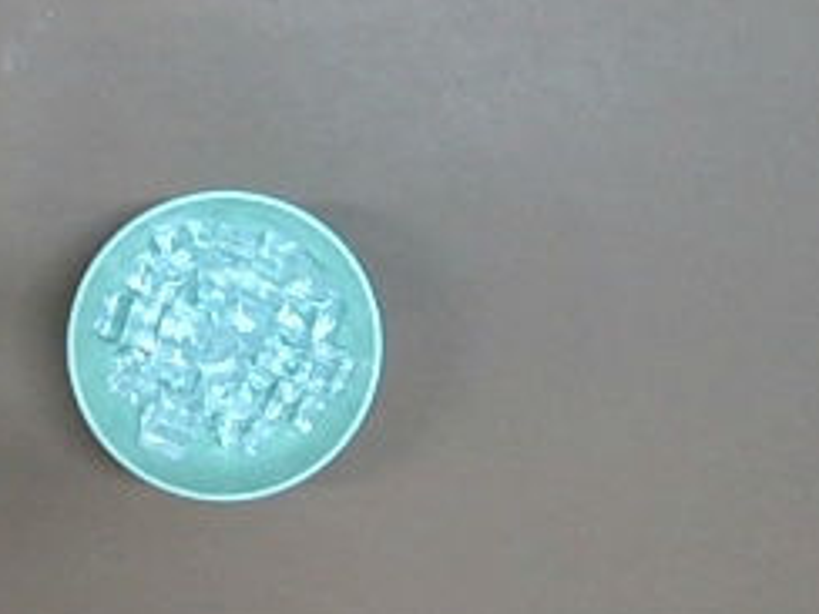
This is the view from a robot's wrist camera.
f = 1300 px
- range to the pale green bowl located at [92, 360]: 57 centimetres
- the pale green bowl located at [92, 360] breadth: 14 centimetres
